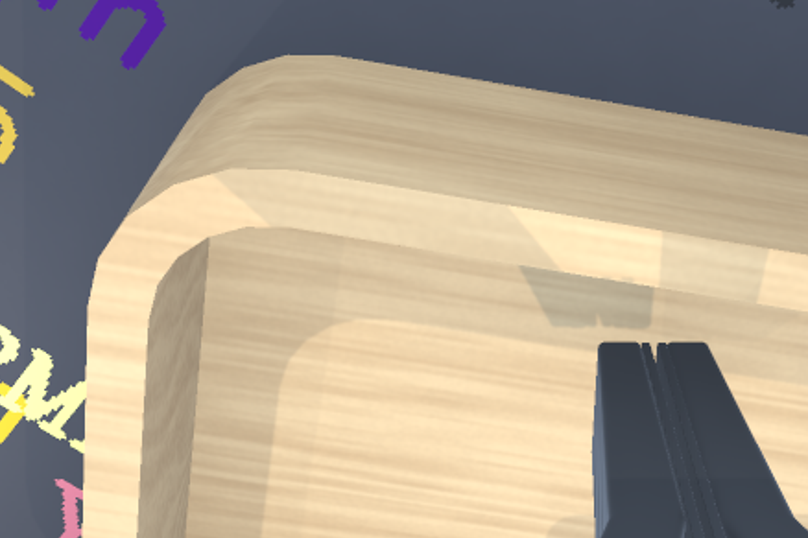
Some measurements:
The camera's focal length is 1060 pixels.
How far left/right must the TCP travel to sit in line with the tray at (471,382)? left by 1.8 cm
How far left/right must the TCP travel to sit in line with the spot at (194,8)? left by 4.7 cm
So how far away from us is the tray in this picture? 12.3 cm
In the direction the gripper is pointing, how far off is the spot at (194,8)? 1.4 cm
